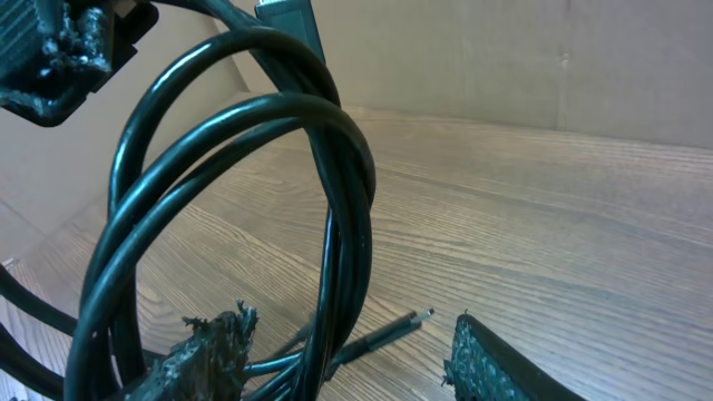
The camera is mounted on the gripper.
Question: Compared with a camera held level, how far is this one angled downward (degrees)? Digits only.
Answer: 42

